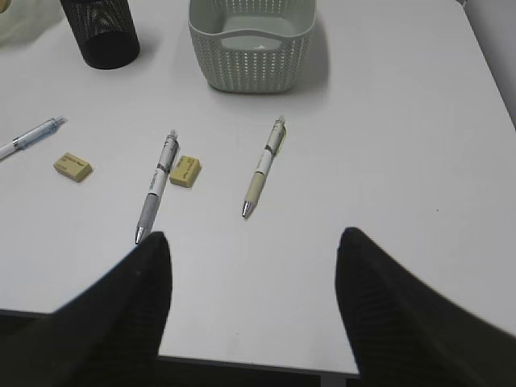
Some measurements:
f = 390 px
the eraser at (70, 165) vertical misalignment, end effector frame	down 0.086 meters
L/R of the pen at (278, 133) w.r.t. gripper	right
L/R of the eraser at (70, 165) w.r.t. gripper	left
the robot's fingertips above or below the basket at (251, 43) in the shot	below
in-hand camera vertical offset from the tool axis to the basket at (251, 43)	up 0.025 meters
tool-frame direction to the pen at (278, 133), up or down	down
